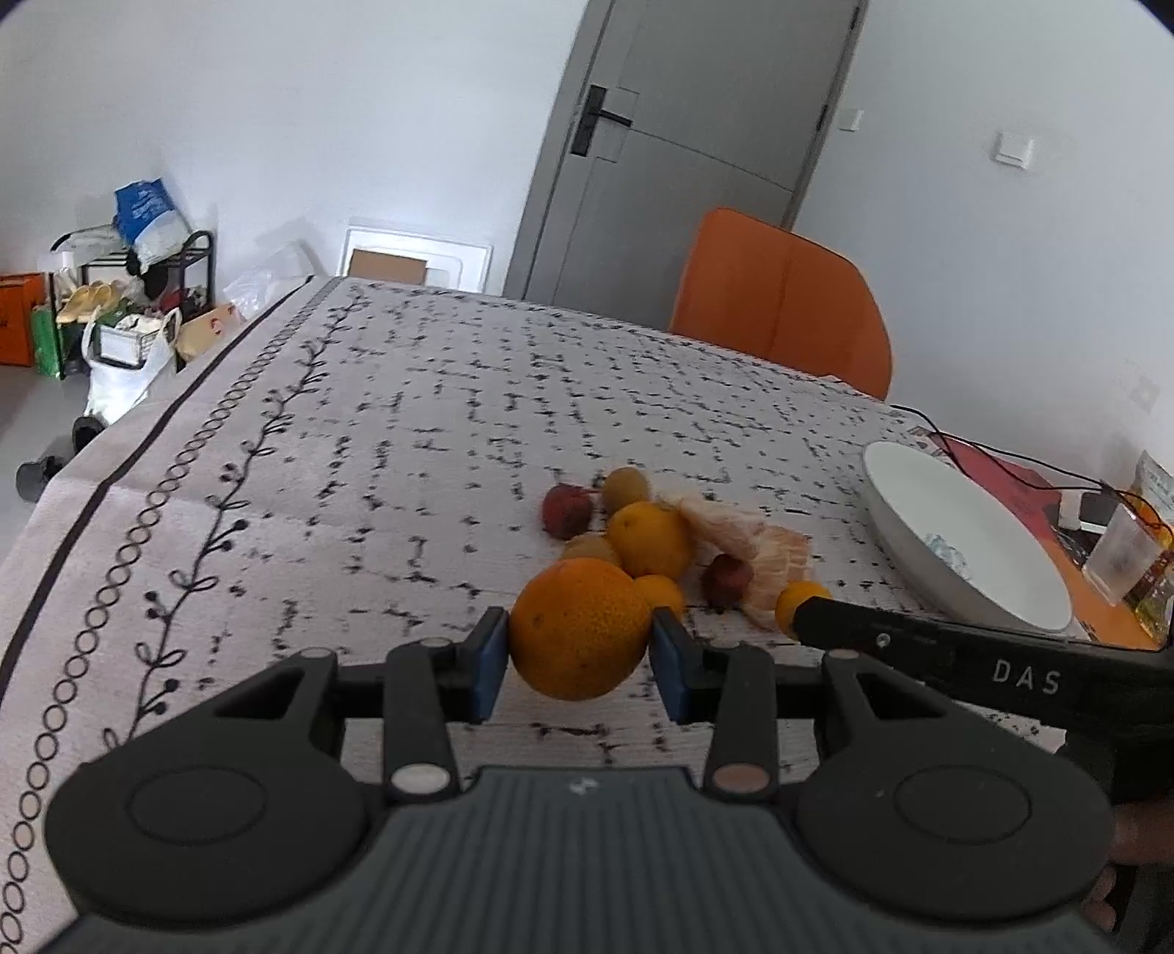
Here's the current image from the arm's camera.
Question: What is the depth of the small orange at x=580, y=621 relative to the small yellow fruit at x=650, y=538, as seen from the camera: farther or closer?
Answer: closer

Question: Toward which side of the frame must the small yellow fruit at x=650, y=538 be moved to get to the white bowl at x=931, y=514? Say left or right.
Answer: right

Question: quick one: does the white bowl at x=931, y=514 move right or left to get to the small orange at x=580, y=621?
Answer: left

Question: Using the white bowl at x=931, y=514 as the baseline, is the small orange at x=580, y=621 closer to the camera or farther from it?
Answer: closer

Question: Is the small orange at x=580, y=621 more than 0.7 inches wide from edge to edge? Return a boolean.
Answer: true

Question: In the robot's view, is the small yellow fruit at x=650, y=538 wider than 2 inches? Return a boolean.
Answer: false

